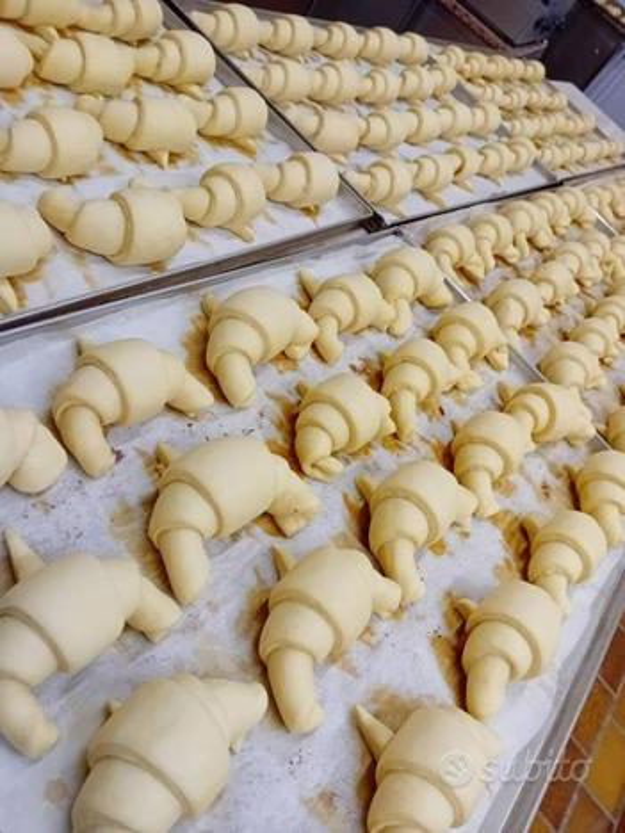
### Please report the distance between the lens and the unbaked croissant dough at x=317, y=623.
[A] 1093 mm
[B] 711 mm
B

### For a 30 mm opening, is the unbaked croissant dough at x=317, y=623 narrow enough?
[A] Yes
[B] No
B

